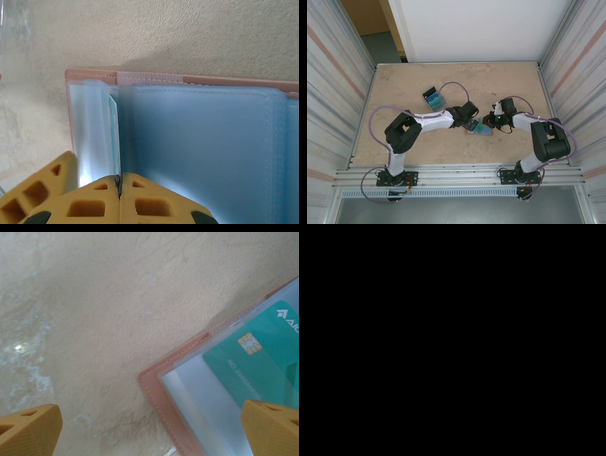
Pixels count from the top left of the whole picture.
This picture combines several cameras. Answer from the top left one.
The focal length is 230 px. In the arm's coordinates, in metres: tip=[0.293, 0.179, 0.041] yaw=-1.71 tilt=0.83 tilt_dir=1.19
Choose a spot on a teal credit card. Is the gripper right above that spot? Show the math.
Teal credit card: at (113, 118)
Going straight down, the gripper lands at: (163, 160)
Offset right in the picture ≈ -0.030 m
Offset up in the picture ≈ 0.016 m
Picture right, in the arm's axes = (cos(yaw), sin(yaw)) = (cos(-1.71), sin(-1.71)) = (-0.139, -0.990)
Picture up, in the arm's axes = (-sin(yaw), cos(yaw)) = (0.990, -0.139)
Move = offset right · picture right + offset up · picture up = -0.030 · (-0.139, -0.990) + 0.016 · (0.990, -0.139) = (0.020, 0.027) m
New position = tip + move = (0.293, 0.179) + (0.020, 0.027) = (0.313, 0.206) m
Length of the move = √(0.020² + 0.027²) = 0.034 m
Lined up (within 0.02 m)? 0.034 ≥ 0.02, so no
